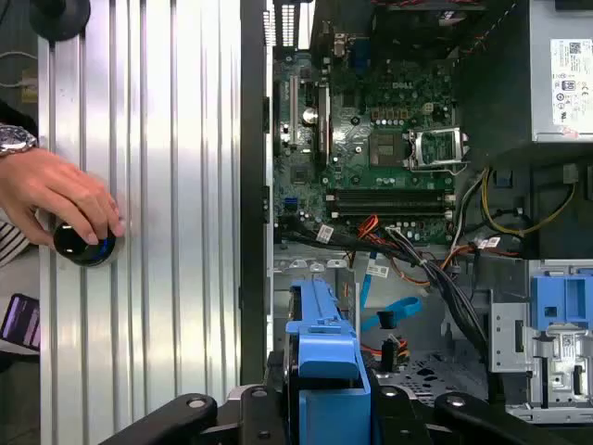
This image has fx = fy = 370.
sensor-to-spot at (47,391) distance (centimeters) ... 47.1
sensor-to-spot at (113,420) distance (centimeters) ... 47.2
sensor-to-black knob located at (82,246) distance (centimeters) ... 42.7
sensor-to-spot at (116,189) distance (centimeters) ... 47.6
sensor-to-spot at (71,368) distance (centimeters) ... 47.1
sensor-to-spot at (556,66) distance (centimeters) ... 33.0
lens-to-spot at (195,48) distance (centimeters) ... 48.3
